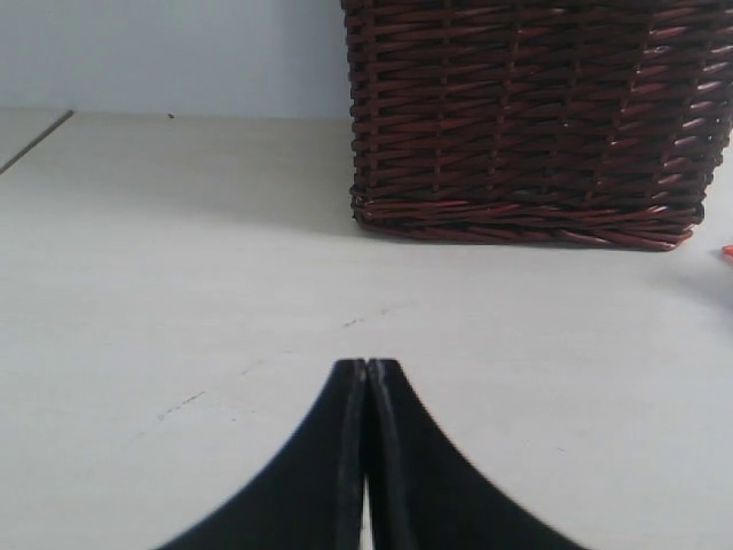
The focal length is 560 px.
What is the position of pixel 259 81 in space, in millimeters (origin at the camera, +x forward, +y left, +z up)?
(660, 122, 196)

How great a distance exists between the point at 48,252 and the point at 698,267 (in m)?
0.52

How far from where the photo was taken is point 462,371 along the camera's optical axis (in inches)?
14.08

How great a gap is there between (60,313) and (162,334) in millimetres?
79

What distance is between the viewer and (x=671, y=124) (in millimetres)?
402

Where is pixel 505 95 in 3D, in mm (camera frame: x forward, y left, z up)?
(391, -98, 106)

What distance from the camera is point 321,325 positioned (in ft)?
1.28

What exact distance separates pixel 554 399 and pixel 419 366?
8.3 centimetres

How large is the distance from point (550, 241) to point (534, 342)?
4.79 inches

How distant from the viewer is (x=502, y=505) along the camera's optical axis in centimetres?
6.8

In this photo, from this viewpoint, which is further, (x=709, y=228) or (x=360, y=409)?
(x=709, y=228)

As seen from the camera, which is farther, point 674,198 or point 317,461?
point 674,198

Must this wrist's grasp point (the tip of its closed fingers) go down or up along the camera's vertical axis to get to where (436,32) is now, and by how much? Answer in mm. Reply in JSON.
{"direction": "up", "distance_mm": 174}

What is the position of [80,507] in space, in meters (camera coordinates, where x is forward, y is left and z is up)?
(0.284, 0.141, -0.128)

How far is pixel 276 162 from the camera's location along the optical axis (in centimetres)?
59.4

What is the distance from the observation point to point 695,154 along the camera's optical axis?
0.42 meters

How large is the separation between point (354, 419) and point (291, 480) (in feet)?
0.06

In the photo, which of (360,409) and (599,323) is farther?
(599,323)

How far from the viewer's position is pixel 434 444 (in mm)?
83

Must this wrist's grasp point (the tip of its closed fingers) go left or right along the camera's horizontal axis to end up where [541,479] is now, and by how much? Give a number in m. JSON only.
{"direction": "right", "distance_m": 0.091}

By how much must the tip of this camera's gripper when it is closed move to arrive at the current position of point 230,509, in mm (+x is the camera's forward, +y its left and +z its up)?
(-53, 17, 2)

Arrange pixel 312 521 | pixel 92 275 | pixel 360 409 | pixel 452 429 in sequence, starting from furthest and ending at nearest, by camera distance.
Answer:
pixel 92 275, pixel 452 429, pixel 360 409, pixel 312 521

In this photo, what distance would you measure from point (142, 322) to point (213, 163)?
243mm

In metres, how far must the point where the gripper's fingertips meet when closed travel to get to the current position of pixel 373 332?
0.27

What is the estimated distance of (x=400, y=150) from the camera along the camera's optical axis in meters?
0.42

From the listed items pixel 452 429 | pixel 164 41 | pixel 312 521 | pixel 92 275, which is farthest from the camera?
pixel 164 41

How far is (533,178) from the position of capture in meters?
0.43
